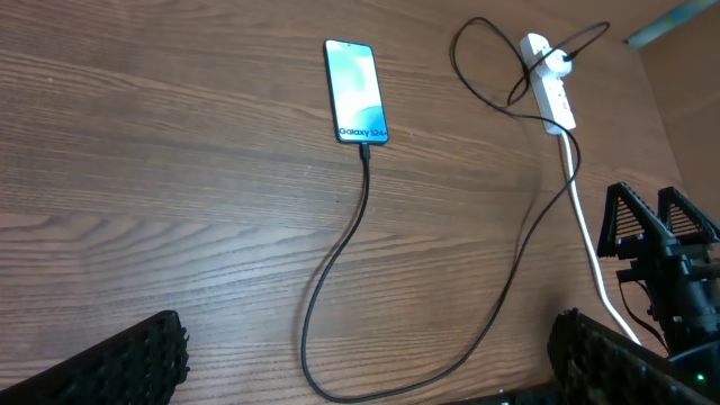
[request] What's the range from the camera to the phone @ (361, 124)? Tell me briefly.
[reply] Approximately 49.1 centimeters.
[request] Gripper aimed at the phone, within 2 centimeters? Reply YES or NO.
[reply] NO
